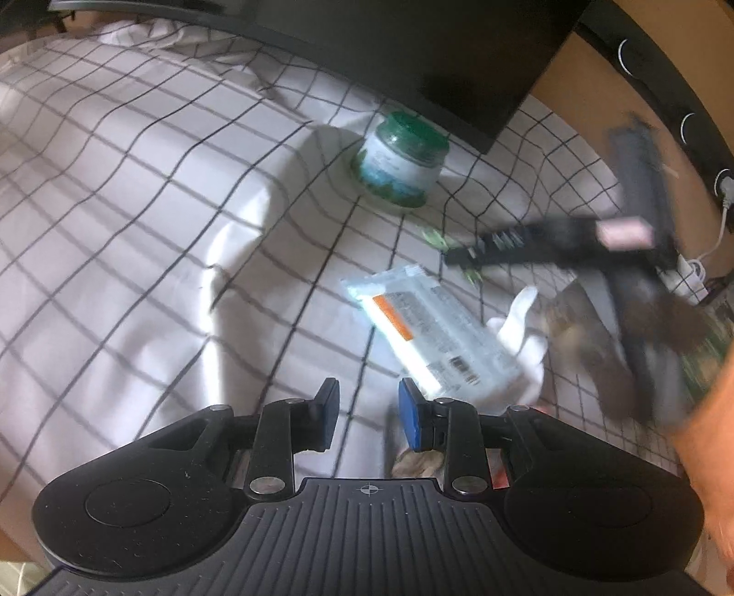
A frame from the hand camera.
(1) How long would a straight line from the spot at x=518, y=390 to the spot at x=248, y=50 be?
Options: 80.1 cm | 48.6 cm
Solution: 48.6 cm
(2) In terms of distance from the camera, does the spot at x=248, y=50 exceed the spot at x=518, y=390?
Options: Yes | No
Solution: Yes
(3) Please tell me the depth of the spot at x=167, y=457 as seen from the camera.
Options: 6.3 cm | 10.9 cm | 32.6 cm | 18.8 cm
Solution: 6.3 cm
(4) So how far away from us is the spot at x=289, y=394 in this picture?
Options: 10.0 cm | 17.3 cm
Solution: 17.3 cm
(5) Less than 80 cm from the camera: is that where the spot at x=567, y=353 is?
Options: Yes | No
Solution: Yes
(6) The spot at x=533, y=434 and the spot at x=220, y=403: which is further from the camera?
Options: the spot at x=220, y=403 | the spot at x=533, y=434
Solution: the spot at x=220, y=403
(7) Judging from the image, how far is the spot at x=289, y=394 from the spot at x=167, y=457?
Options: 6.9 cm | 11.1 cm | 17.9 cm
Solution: 11.1 cm
